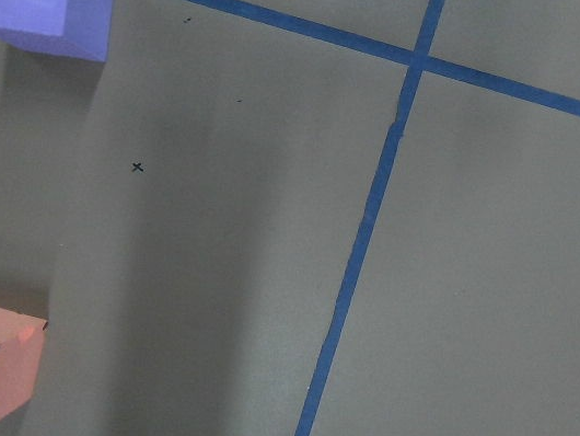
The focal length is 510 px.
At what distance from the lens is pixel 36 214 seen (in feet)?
1.189

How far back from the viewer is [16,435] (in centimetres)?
37.3

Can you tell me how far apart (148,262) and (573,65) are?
324 millimetres

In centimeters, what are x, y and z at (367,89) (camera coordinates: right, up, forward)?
(5.3, 8.8, 34.7)

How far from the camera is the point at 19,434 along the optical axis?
37.3 cm

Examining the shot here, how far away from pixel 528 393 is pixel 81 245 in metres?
0.335

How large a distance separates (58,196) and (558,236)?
1.152 feet

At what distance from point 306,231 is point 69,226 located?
16.8cm

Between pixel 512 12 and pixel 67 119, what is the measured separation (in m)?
0.314

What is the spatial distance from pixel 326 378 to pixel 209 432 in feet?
0.308

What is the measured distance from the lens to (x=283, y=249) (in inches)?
14.02

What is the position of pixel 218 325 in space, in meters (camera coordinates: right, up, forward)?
(-0.051, -0.077, 0.362)

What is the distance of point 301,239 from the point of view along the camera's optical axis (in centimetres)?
35.5

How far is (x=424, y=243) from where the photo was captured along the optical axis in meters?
0.351

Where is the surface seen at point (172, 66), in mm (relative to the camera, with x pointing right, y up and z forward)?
(-81, 104, 352)

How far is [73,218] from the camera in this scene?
14.23 inches

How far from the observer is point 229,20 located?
348 mm

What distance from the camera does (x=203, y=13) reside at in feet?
1.143

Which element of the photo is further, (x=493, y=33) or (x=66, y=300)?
(x=66, y=300)
